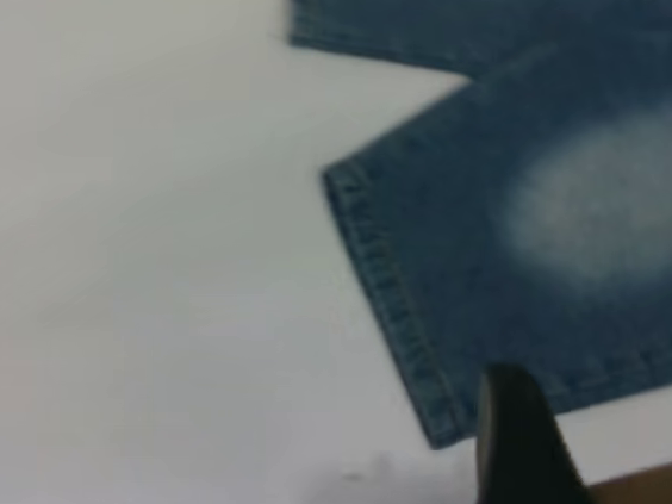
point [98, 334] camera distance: 44 centimetres
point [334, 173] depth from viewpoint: 45 centimetres
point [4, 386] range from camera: 43 centimetres
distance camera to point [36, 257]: 46 centimetres
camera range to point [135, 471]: 41 centimetres
